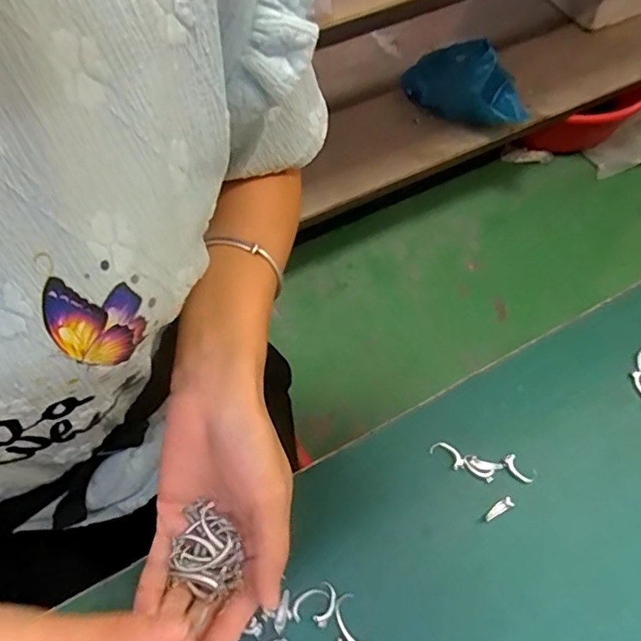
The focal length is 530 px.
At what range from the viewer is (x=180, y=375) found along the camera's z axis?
29.2 centimetres

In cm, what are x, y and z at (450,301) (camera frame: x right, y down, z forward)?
(29.4, -4.4, 120.1)

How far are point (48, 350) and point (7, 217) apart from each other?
2.09 inches

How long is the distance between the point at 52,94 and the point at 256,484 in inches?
7.21

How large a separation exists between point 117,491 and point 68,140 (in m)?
0.301

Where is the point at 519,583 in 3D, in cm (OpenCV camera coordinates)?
(11.3, 14.9, 30.2)

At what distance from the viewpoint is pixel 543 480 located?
0.327 meters

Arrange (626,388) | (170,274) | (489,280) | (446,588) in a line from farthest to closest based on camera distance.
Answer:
(489,280), (626,388), (446,588), (170,274)

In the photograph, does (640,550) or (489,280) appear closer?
(640,550)

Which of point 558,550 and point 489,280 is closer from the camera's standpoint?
point 558,550

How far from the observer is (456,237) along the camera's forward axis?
4.232ft

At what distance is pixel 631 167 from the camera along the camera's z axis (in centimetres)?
131.0

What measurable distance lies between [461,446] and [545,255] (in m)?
1.077

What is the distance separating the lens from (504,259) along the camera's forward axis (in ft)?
4.193

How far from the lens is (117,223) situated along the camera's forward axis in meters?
0.207

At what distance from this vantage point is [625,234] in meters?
1.281

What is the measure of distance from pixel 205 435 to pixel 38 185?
143 mm

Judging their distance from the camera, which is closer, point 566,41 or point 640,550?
point 640,550

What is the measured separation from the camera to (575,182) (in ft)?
4.386

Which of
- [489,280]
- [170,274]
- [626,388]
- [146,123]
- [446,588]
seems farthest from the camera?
[489,280]

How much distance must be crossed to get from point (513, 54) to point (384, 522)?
4.378 feet

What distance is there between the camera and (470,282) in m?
1.234

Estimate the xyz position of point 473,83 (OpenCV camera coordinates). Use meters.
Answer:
(0.299, -0.462, 1.036)
